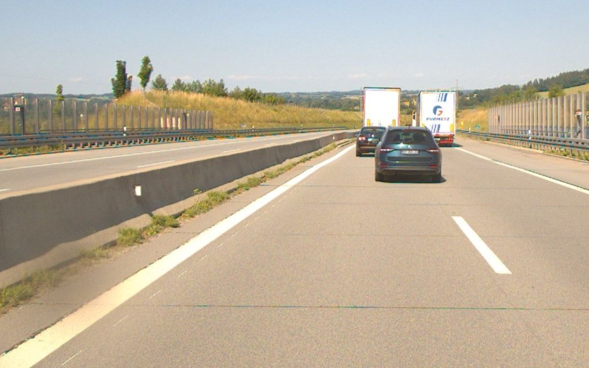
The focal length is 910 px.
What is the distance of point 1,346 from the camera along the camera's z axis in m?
6.62

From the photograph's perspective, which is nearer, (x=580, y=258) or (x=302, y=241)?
(x=580, y=258)

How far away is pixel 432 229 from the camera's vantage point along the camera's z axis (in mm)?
13248

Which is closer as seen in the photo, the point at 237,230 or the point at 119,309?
the point at 119,309

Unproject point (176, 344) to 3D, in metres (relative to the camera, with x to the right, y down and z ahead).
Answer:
(-0.81, 1.05, 6.49)

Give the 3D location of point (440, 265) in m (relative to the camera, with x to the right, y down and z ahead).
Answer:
(1.59, 0.85, 9.85)

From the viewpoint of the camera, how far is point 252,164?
80.3 feet

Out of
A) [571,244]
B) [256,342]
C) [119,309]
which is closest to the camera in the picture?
[256,342]

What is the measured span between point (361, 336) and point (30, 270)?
3.75m

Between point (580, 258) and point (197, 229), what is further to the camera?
point (197, 229)

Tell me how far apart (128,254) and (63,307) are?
3.02m

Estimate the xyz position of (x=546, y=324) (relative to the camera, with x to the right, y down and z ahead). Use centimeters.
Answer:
(194, 104, 691)

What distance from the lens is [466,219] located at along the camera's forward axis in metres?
14.6

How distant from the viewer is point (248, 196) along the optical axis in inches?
748

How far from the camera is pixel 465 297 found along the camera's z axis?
26.3 ft

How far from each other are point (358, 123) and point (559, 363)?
57648 millimetres

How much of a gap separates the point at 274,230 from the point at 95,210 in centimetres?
278

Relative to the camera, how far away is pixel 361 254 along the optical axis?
10.6 metres

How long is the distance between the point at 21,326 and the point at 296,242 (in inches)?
202

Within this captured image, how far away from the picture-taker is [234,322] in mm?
7165

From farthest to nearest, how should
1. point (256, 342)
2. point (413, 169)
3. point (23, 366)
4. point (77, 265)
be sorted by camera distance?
point (413, 169) → point (77, 265) → point (256, 342) → point (23, 366)

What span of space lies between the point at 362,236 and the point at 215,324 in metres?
5.46

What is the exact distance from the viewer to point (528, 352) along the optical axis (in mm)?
6110
